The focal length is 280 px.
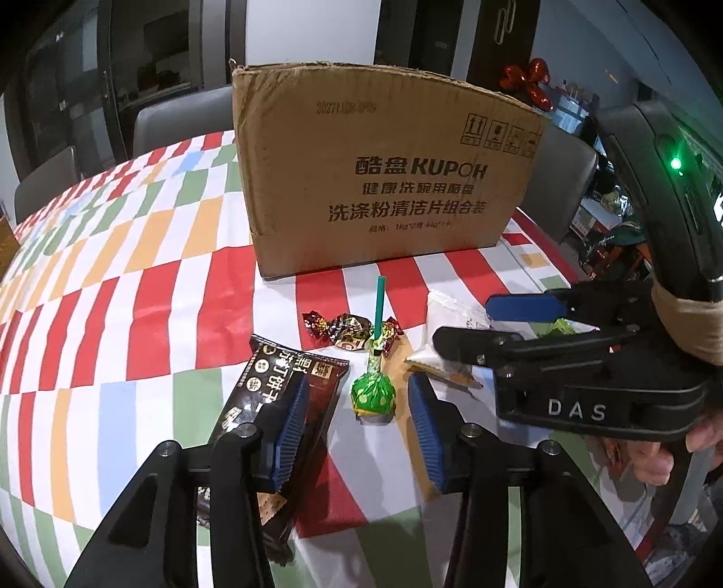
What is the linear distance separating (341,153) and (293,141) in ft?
0.10

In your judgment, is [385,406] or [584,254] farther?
[584,254]

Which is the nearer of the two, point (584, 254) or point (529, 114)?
point (529, 114)

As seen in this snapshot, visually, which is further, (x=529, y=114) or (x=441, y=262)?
(x=441, y=262)

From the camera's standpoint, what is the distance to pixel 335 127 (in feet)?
0.42

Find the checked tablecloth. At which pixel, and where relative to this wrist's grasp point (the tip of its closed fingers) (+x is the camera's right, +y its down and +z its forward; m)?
(136, 317), offset (-0.181, -0.027, 0.044)

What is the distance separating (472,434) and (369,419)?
88mm

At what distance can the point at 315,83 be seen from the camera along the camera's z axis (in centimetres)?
10.5

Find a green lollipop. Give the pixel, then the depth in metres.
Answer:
(374, 398), 0.138 metres

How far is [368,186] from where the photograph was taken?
166 mm

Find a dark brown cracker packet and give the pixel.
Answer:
(280,389)

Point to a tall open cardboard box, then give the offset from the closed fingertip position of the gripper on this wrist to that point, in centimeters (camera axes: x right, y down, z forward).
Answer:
[384, 172], offset (1.7, -12.0, 3.0)

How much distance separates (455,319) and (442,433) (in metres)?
0.11

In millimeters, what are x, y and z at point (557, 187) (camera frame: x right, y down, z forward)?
(492, -297, 508)

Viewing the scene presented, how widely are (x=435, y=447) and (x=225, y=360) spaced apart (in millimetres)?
142

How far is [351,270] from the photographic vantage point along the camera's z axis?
222mm

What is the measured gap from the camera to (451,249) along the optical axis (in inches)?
9.64

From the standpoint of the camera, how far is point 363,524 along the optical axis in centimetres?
11.3

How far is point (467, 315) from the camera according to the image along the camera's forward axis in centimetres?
17.7

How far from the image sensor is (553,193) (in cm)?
52.0

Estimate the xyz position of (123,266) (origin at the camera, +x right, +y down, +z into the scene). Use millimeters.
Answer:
(-241, -43, 207)
